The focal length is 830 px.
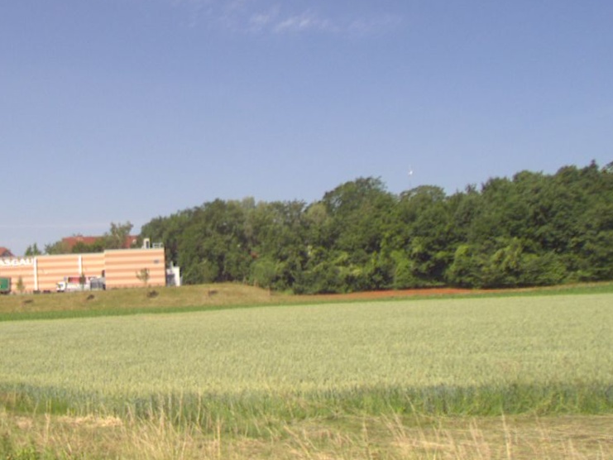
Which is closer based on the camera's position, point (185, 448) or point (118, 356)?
point (185, 448)

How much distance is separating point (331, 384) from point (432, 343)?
11.5 m

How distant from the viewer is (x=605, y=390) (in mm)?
18477

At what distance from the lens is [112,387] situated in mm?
17414

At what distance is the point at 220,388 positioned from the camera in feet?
55.8

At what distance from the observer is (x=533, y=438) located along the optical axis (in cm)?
1462

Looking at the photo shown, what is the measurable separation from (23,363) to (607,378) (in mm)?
16535

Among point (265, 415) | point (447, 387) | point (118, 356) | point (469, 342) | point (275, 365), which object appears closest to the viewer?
point (265, 415)

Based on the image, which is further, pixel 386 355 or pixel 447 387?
pixel 386 355

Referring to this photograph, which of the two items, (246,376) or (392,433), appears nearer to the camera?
(392,433)

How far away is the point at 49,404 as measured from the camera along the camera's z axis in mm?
17467

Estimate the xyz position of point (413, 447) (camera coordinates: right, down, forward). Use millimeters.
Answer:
(1674, 3393, 13675)

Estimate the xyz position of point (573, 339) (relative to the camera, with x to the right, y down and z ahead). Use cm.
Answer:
(807, 341, 2796)

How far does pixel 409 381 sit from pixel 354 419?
7.38 feet

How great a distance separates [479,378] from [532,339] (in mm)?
11901

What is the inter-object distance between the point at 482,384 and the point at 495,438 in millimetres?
3375

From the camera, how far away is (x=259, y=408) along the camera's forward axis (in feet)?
52.3

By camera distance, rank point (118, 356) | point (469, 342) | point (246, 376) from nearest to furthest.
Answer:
point (246, 376)
point (118, 356)
point (469, 342)

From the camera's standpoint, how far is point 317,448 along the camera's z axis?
13450mm

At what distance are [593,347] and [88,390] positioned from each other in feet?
49.6

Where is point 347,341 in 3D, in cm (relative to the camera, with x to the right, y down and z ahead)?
(140, 393, 3074)

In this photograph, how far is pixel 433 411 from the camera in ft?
55.7

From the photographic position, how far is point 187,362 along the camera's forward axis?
2367cm
